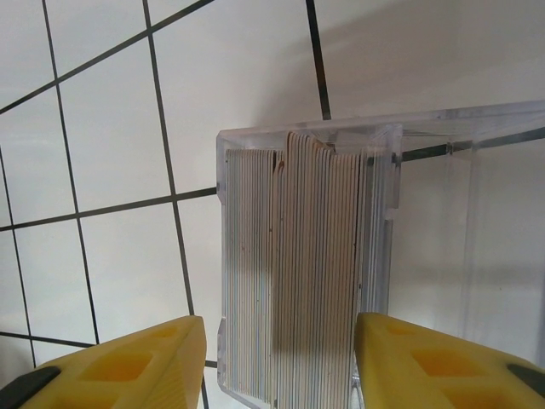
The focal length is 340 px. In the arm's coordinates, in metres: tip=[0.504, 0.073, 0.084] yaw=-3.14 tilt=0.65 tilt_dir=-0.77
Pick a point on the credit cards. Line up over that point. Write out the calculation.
Credit cards: pixel (298, 273)
Going straight down, the gripper lands at: (288, 325)
Gap right in the picture ≈ 0.004 m
Gap up in the picture ≈ 0.016 m
Picture right, in the arm's axes = (cos(yaw), sin(yaw)) = (cos(-3.14), sin(-3.14)) = (-1.000, -0.002)
Picture up, in the arm's axes = (-sin(yaw), cos(yaw)) = (0.002, -1.000)
Move = gap right * picture right + gap up * picture up = 0.004 * (-1.000, -0.002) + 0.016 * (0.002, -1.000) = (-0.004, -0.016) m
New position = tip + move = (0.504, 0.073) + (-0.004, -0.016) = (0.500, 0.057) m
Distance to move = sqrt((-0.004)^2 + (-0.016)^2) = 0.016 m
Lined up already (within 0.02 m)? 0.016 < 0.02, so yes
